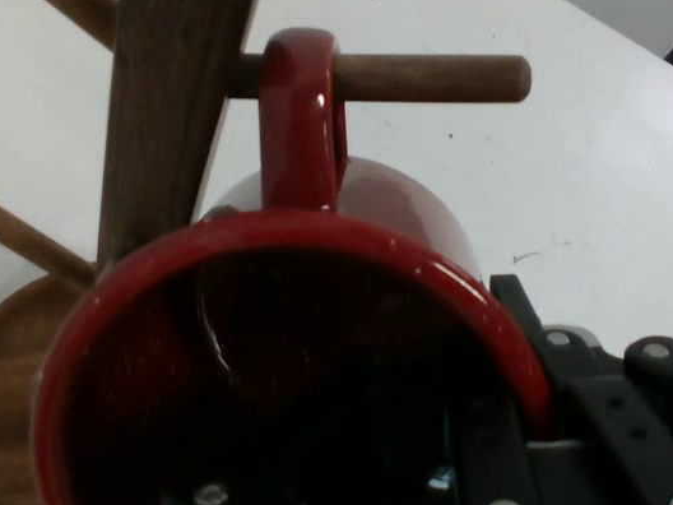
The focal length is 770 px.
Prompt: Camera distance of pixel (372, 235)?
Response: 12.7 centimetres

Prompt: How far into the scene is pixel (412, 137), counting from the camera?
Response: 51.8 centimetres

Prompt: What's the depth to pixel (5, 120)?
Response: 44.2 centimetres

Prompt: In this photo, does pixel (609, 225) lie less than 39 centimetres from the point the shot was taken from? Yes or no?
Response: no

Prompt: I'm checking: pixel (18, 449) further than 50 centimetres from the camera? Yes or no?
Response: no

